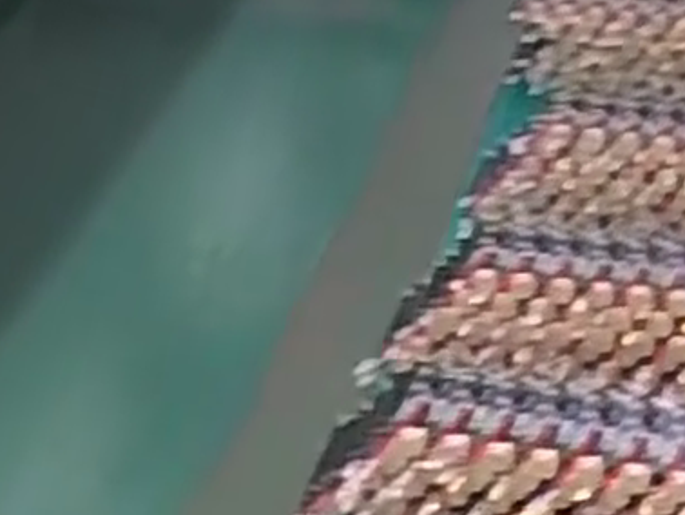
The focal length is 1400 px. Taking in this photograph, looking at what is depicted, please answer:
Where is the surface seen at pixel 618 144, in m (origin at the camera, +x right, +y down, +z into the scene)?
(0.121, -0.050, 0.603)

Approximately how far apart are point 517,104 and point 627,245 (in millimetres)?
129

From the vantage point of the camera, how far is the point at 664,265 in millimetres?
550

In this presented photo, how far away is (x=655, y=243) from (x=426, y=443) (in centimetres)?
14.3

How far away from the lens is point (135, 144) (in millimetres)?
978

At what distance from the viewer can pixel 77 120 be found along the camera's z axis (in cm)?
95.5

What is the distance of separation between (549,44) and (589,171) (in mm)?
101

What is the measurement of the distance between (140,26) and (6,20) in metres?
0.09

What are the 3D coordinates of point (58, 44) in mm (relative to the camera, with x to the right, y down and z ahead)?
(-181, -137, 909)

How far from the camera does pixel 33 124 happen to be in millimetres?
946

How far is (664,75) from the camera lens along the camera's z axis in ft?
2.19

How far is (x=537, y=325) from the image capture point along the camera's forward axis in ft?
1.79

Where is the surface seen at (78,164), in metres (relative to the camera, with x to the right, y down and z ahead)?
(-0.180, -0.064, 0.975)

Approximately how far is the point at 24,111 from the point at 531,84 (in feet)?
1.27

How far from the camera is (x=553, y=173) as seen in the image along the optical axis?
2.019 ft

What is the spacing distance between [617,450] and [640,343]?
0.07 m

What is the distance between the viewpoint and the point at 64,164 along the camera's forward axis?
0.97 metres

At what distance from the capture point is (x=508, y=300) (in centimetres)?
55.2
